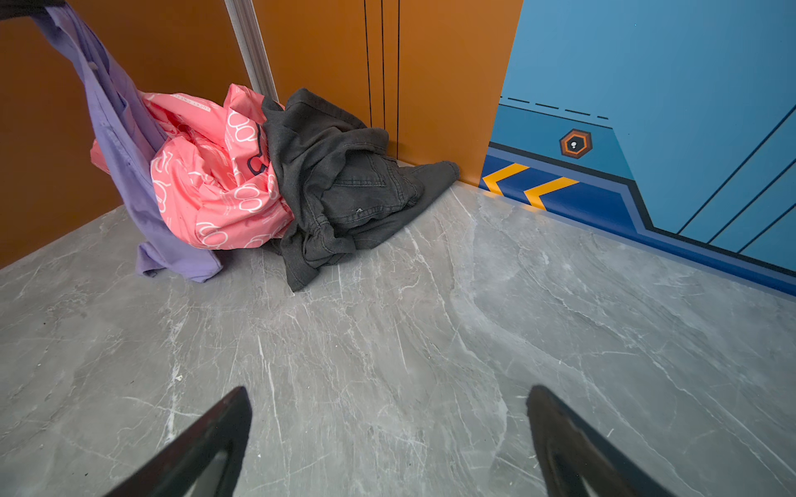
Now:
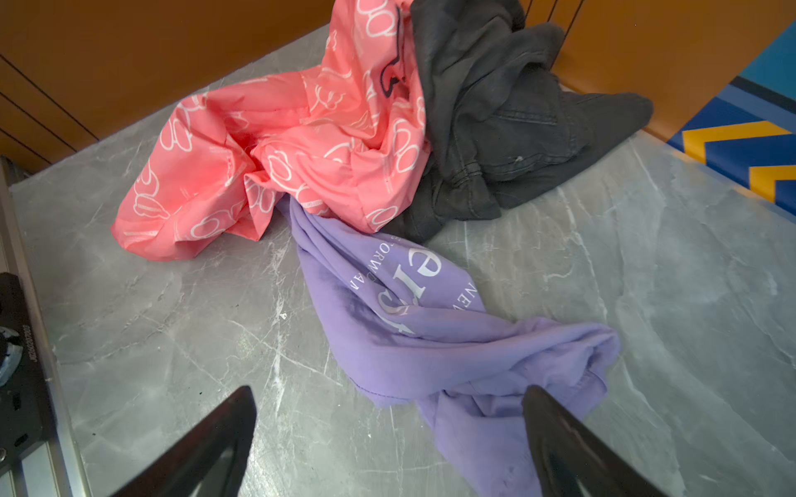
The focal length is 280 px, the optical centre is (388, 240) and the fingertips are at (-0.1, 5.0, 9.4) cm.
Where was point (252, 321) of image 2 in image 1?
[147, 391]
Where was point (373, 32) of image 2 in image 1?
[240, 139]
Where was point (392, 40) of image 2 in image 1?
[254, 143]
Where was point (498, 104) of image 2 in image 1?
[333, 176]
